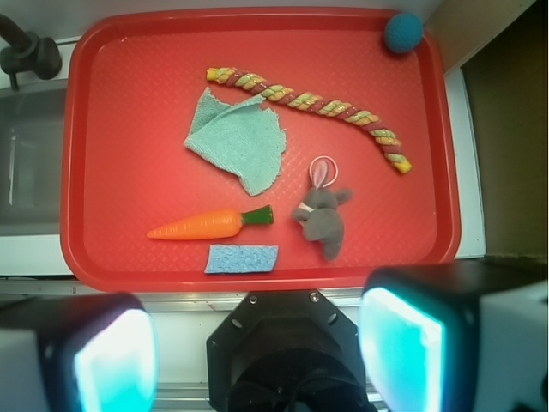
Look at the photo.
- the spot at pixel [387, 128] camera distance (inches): 11
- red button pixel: not visible
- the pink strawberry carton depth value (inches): no pink strawberry carton visible
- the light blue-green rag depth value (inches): 11
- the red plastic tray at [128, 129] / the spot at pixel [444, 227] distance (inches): 14
